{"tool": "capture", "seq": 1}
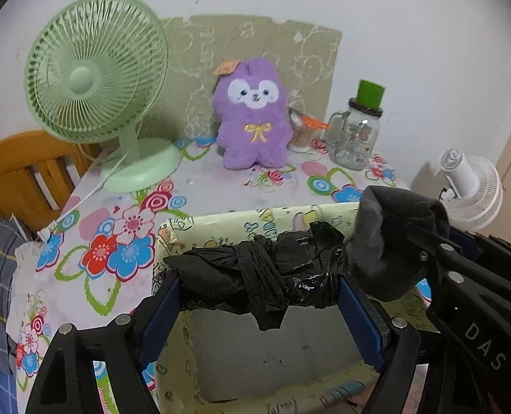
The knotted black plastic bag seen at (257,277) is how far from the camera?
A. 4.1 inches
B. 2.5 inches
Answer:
A. 4.1 inches
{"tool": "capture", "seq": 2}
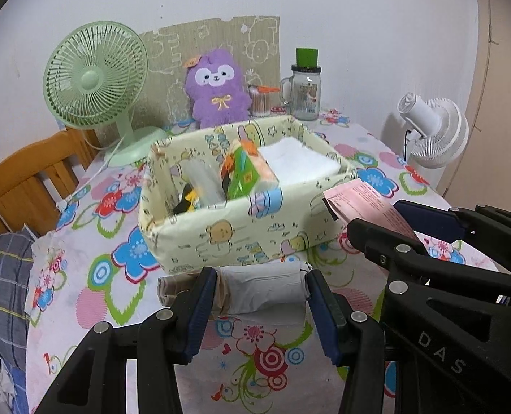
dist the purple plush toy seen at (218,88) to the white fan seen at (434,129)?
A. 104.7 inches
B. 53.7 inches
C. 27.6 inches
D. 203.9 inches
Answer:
C. 27.6 inches
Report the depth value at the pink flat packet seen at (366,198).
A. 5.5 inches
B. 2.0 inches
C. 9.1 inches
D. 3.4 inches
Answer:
A. 5.5 inches
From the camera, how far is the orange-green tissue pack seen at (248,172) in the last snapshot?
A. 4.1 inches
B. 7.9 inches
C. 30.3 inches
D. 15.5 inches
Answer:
B. 7.9 inches
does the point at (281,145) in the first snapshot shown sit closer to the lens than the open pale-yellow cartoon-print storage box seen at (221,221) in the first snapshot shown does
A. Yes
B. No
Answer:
B. No
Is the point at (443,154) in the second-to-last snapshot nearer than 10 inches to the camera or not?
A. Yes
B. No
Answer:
B. No
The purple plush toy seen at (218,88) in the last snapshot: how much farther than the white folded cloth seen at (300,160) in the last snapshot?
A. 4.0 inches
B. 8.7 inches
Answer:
B. 8.7 inches
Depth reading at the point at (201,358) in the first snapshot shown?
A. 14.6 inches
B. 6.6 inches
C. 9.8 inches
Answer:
B. 6.6 inches
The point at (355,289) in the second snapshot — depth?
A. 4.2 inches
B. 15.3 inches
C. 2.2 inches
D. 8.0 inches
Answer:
D. 8.0 inches
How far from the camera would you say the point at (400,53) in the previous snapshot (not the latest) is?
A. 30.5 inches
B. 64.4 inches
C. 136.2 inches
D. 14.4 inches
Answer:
D. 14.4 inches
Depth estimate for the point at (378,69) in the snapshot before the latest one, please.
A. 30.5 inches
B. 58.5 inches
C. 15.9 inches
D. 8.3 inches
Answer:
C. 15.9 inches
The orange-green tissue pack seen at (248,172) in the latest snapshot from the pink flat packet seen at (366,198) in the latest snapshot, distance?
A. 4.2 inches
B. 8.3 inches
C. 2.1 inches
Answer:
A. 4.2 inches
